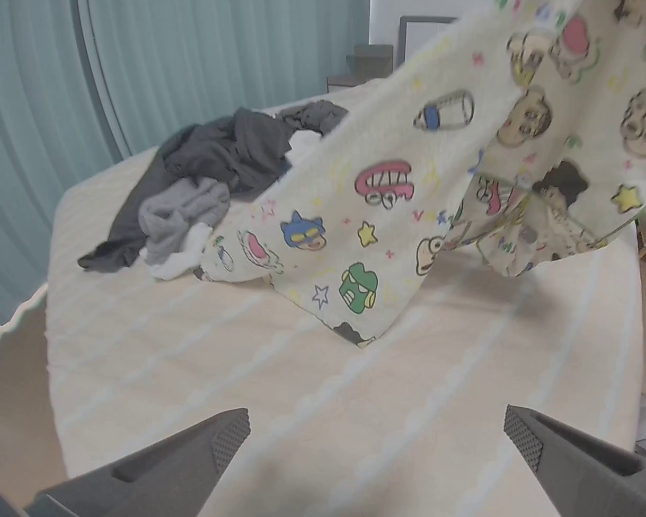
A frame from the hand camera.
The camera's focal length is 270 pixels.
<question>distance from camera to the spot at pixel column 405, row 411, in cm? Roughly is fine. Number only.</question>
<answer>21</answer>
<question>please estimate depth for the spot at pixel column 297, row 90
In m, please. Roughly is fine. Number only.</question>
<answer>1.60</answer>
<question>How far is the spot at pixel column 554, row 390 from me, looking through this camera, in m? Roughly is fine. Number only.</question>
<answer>0.19</answer>
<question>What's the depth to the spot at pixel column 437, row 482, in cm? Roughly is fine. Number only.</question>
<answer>16</answer>
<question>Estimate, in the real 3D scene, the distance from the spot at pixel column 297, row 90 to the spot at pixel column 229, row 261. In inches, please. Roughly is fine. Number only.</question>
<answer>64</answer>
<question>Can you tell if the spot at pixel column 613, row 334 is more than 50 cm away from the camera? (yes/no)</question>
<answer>No.</answer>
